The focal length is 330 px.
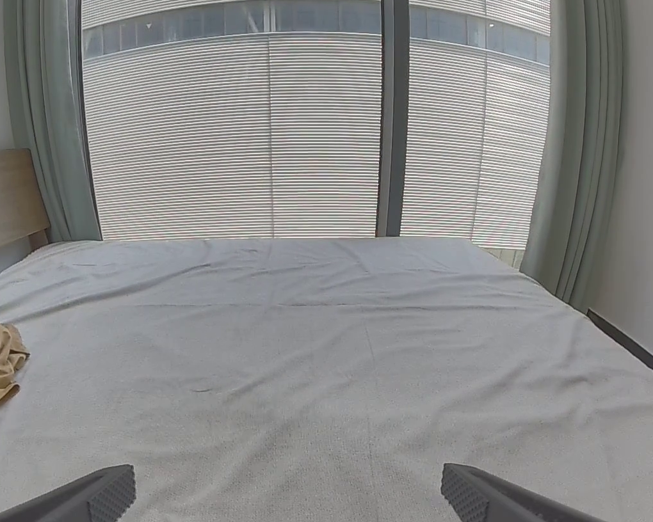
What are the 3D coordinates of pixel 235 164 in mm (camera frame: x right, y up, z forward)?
(-399, 441, 1445)

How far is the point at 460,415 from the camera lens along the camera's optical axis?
43.0cm

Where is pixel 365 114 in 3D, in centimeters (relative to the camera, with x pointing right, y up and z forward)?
(18.2, 66.2, 145.7)

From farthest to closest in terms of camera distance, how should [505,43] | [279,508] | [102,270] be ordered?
[505,43]
[102,270]
[279,508]

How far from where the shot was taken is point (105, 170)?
4.467ft

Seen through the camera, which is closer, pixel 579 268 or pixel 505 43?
pixel 505 43

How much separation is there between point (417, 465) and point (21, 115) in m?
1.891

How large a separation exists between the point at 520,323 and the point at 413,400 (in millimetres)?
423

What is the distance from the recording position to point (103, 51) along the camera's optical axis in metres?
1.223

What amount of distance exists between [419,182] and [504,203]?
44.1cm

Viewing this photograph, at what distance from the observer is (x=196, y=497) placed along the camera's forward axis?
29.2cm

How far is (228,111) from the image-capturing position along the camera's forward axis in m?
1.380

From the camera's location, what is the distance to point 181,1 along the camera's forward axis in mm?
1213

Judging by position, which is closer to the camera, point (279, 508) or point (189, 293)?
point (279, 508)

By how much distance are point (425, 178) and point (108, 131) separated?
57.84 inches

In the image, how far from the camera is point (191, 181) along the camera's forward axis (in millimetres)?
1434

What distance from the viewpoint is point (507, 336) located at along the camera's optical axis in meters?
0.660

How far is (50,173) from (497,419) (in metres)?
1.778

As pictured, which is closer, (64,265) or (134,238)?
(64,265)

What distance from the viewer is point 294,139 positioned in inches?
57.06

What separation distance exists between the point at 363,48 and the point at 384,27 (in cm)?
13.1

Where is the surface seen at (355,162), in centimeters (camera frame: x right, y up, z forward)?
(13.6, 45.3, 151.2)

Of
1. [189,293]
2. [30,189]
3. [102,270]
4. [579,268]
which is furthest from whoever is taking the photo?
[579,268]
